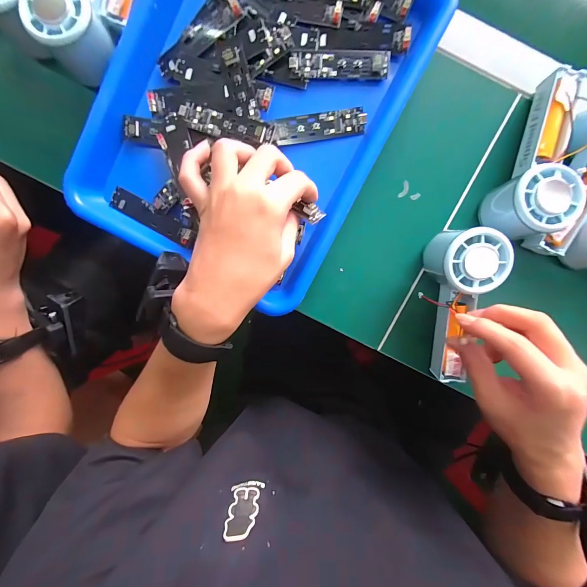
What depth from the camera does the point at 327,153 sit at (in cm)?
28.6

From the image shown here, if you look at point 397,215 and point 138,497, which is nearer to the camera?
point 138,497

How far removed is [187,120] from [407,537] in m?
0.40

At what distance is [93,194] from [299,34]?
0.821 ft

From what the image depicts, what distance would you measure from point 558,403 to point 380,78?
306 mm

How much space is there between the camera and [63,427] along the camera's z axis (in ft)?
1.18

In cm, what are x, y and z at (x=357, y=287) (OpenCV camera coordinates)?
(7.1, -0.7, 32.0)

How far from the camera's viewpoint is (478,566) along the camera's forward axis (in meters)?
0.21

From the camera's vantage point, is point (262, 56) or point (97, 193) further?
point (97, 193)

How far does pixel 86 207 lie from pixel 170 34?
7.35 inches

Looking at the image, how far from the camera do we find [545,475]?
23.3 centimetres

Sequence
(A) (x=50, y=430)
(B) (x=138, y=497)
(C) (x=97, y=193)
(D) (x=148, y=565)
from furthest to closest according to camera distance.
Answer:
(A) (x=50, y=430), (C) (x=97, y=193), (B) (x=138, y=497), (D) (x=148, y=565)

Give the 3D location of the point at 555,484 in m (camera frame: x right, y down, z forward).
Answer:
(0.210, 0.154, 0.233)

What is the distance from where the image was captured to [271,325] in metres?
0.51

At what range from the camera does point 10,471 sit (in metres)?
0.25

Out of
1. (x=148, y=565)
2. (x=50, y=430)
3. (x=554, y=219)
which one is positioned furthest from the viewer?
(x=50, y=430)

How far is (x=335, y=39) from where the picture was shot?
0.27m

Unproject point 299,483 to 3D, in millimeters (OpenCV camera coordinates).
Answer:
(5, 155, 237)

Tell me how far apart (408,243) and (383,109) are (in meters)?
0.13

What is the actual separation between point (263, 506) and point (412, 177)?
1.074 ft

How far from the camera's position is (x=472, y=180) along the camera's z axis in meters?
0.30

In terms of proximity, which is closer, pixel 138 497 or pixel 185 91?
pixel 138 497

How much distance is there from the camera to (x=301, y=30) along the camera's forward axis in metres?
0.27
